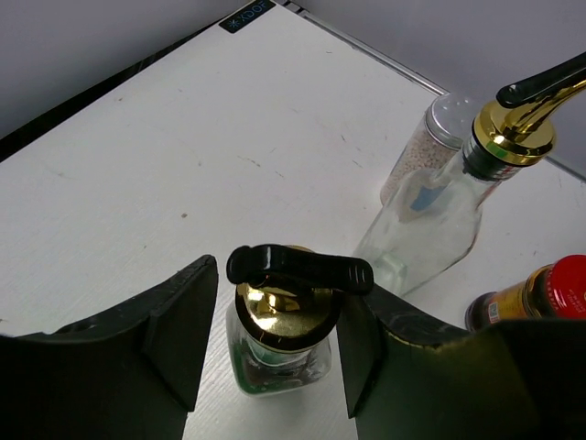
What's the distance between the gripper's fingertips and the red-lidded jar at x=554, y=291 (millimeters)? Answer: Something like 243 mm.
